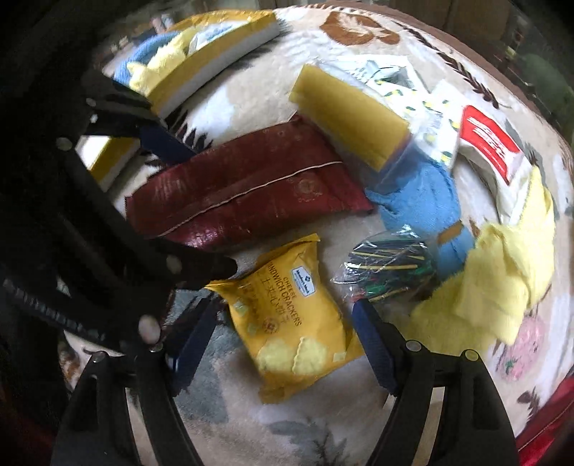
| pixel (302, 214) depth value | 10.6 cm |
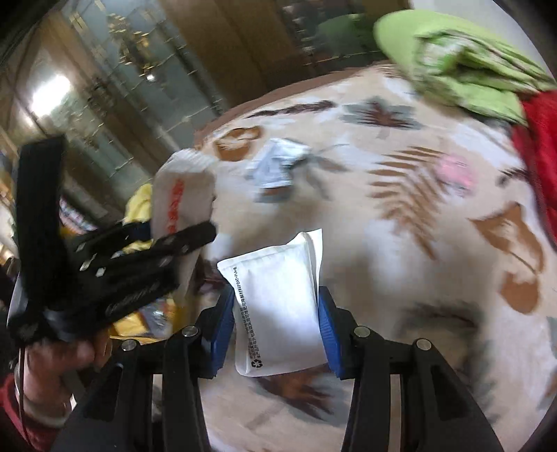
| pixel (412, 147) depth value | 23.8 cm |
